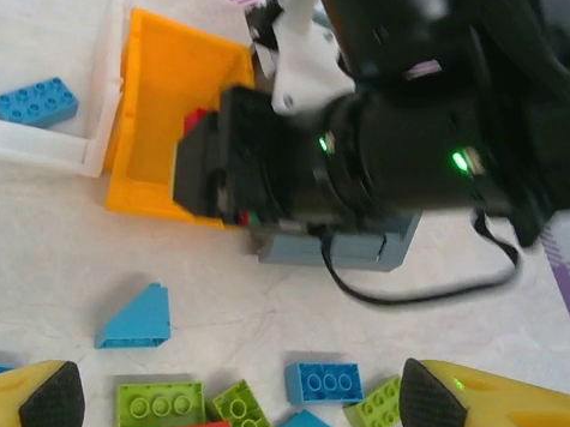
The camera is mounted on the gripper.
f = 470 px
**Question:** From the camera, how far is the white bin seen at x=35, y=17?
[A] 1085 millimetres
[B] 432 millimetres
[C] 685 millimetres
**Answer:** [B]

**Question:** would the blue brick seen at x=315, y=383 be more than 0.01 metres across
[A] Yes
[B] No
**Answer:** [A]

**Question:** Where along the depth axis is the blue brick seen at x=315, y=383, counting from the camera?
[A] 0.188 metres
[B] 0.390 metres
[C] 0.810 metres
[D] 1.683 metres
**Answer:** [B]

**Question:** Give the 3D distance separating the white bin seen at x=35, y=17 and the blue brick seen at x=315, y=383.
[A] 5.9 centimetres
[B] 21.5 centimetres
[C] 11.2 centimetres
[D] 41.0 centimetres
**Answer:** [D]

